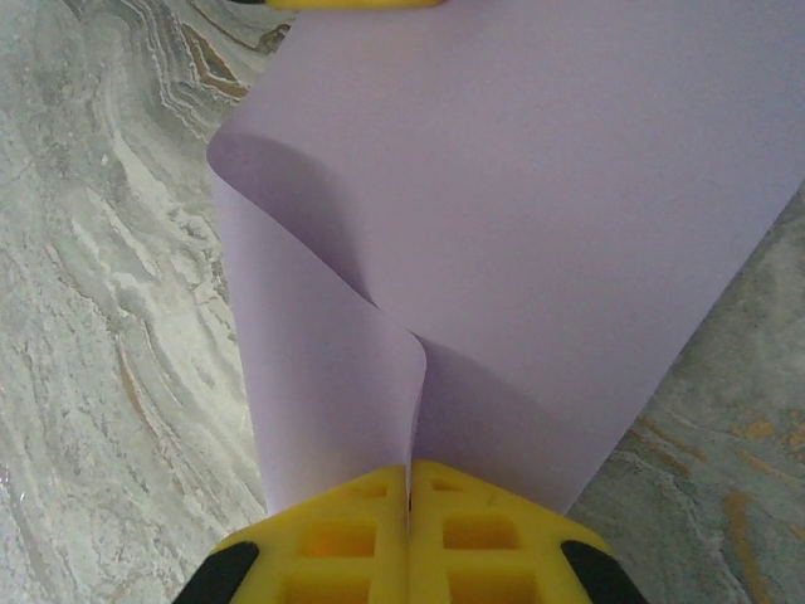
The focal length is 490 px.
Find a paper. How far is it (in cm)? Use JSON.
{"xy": [530, 185], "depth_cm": 8.6}
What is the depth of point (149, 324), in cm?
12.0
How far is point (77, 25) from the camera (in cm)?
12.9
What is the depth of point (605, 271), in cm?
8.2
